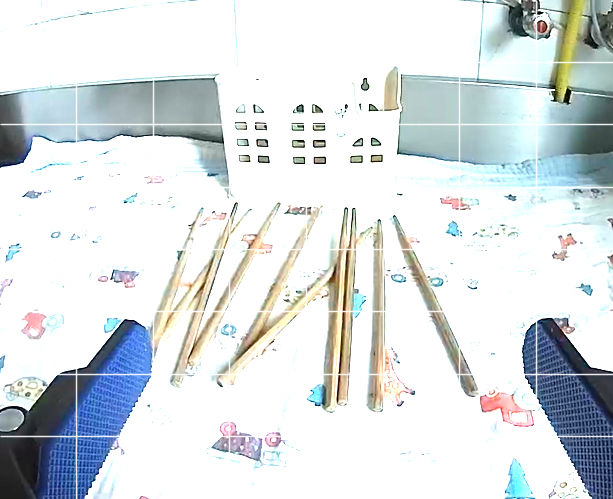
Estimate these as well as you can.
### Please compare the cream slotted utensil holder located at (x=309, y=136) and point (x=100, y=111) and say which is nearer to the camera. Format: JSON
{"result": "cream slotted utensil holder located at (x=309, y=136)"}

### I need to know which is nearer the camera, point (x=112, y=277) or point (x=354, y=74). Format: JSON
{"result": "point (x=112, y=277)"}

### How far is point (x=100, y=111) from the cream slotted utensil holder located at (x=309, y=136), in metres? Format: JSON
{"result_m": 0.366}

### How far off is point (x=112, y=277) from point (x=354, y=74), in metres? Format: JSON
{"result_m": 0.335}

